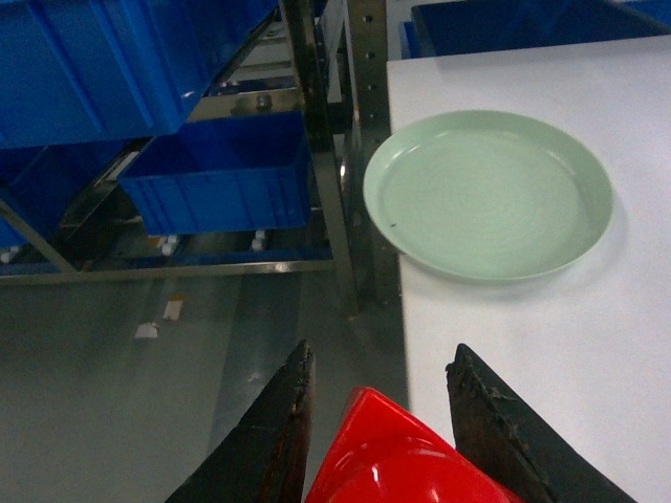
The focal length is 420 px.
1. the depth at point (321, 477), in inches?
3.0 inches
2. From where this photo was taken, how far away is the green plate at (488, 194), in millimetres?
363 millimetres
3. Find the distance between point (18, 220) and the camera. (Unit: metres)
0.858 metres
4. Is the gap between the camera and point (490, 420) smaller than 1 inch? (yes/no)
No
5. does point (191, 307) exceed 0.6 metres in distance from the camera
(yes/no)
Yes
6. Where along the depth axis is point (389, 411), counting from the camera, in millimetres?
82 millimetres
